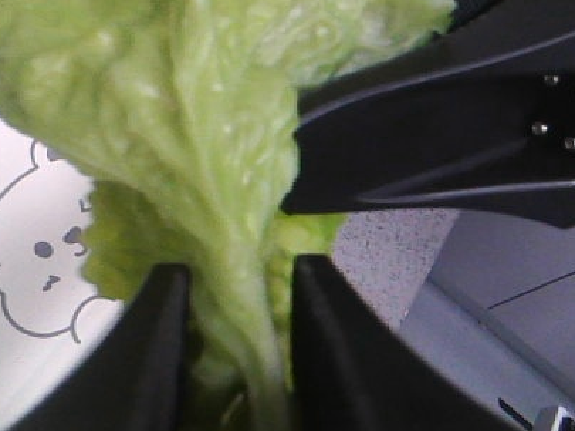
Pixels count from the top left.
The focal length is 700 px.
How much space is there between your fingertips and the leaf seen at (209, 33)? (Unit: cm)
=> 4.6 cm
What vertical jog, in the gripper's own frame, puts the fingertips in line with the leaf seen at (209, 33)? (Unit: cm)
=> up: 4.4 cm
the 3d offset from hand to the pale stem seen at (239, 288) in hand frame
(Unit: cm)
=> right: 0.0 cm, up: 0.9 cm, back: 0.7 cm
